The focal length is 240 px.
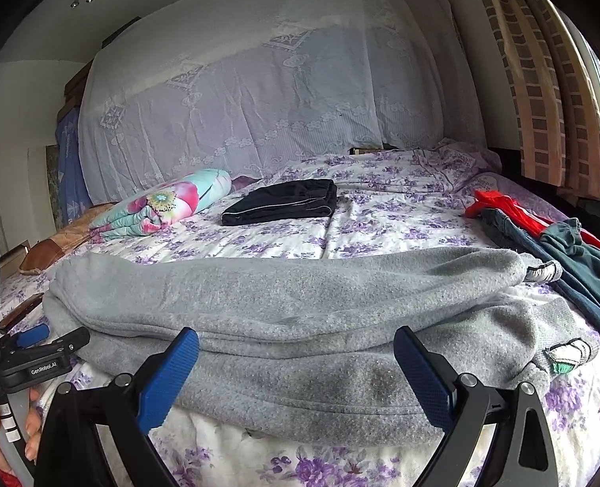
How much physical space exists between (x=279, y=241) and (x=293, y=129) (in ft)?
1.920

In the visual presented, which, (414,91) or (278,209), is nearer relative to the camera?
(278,209)

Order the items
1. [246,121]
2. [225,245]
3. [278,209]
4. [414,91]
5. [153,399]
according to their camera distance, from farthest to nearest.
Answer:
[246,121] → [414,91] → [278,209] → [225,245] → [153,399]

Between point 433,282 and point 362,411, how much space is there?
0.119 metres

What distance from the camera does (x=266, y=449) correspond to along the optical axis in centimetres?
9.7

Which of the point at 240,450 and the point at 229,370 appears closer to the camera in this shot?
the point at 240,450

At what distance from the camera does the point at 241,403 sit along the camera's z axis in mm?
117

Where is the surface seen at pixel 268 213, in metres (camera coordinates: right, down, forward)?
(-0.073, -0.070, 0.562)

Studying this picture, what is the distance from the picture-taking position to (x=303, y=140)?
0.825 meters

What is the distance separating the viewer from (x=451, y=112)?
68.2cm

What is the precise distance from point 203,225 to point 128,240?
252 millimetres

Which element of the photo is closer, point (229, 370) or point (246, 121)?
point (229, 370)

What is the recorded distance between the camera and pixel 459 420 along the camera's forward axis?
42mm

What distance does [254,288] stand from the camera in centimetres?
22.5

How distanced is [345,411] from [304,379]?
0.032 m

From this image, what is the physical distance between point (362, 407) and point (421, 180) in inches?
26.60

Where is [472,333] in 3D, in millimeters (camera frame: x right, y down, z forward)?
(106, 52, 113)

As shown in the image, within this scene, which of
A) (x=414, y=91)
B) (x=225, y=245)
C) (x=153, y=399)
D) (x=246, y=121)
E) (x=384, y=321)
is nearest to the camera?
(x=153, y=399)

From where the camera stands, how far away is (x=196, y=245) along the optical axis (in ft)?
1.543

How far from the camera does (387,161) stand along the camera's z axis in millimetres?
731

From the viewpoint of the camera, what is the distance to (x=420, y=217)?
1.459 ft

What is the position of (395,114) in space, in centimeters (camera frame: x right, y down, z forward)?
(33.0, -45.3, 71.3)

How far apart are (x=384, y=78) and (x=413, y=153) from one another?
29.3 cm
